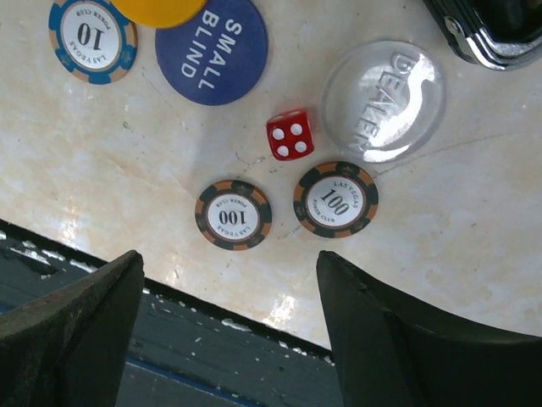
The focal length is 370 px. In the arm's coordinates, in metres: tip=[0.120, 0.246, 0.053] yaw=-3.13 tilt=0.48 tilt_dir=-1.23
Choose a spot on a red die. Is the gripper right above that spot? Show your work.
Red die: at (287, 126)
Going straight down, the gripper lands at: (247, 212)
Offset right in the image ≈ 0.019 m
Offset up in the image ≈ 0.048 m
Image right, in the arm's axes = (cos(yaw), sin(yaw)) = (cos(-3.13), sin(-3.13)) = (-1.000, -0.012)
Image up, in the arm's axes = (-sin(yaw), cos(yaw)) = (0.012, -1.000)
Move = offset right * image right + offset up * image up = 0.019 * (-1.000, -0.012) + 0.048 * (0.012, -1.000) = (-0.018, -0.048) m
Goal = tip + move = (0.120, 0.246) + (-0.018, -0.048) = (0.102, 0.198) m
Length of the move = sqrt((-0.018)^2 + (-0.048)^2) = 0.051 m
Lined up (within 0.02 m)? 0.051 >= 0.02, so no
